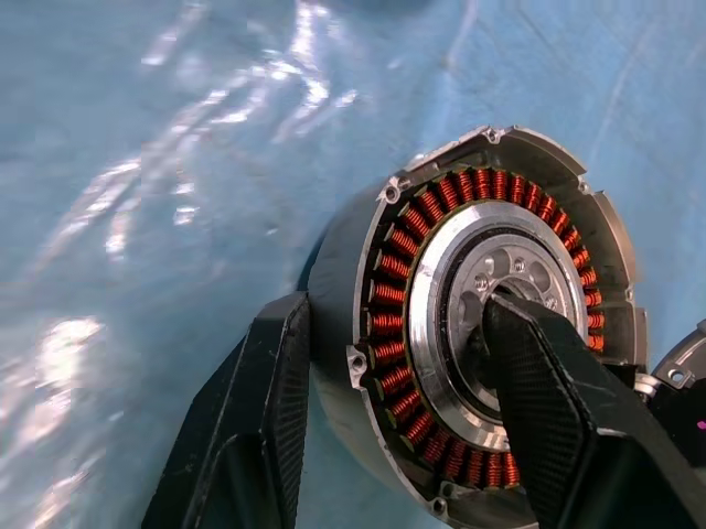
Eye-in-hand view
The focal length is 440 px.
I want to know how far the spot at 223,252 is from the camera.
=> Somewhere near 101 mm.
Measure the spot at 570,343 to the spot at 413,218, straight line.
=> Roughly 41 mm in a straight line.
Guess how far the spot at 393,475 is from the lens.
=> I'd estimate 87 mm.
How much distance separates the camera from the spot at 131,351?
=> The depth is 90 mm.
Based on this photo, what's the distance between the spot at 463,39 and the spot at 223,252?
=> They're about 107 mm apart.
i need the depth for the spot at 570,343
=> Close to 75 mm.
Say the depth of the spot at 568,495.
=> About 64 mm.
